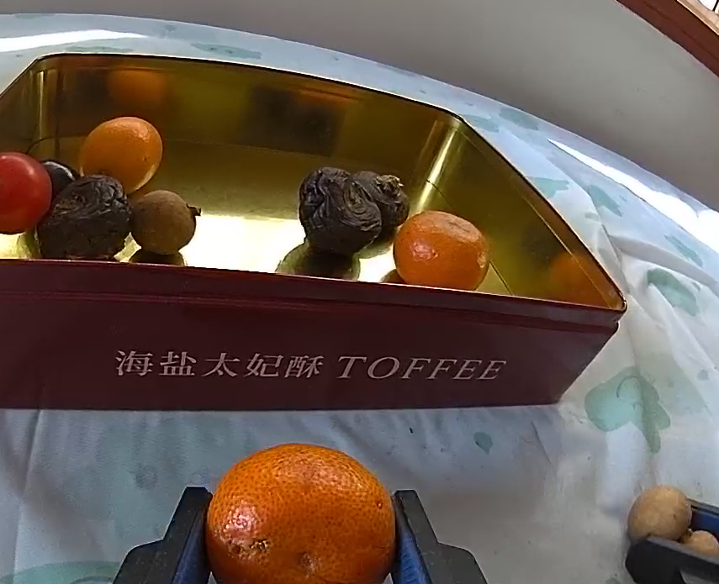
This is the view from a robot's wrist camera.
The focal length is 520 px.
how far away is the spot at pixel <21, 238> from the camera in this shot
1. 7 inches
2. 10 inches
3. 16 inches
1
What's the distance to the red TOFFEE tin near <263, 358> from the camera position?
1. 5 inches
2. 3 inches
1
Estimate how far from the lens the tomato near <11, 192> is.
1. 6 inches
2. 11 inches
1
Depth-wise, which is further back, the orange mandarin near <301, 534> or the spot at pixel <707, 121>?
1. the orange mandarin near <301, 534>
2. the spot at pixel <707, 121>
2
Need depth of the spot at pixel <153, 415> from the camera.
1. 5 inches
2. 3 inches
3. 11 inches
1
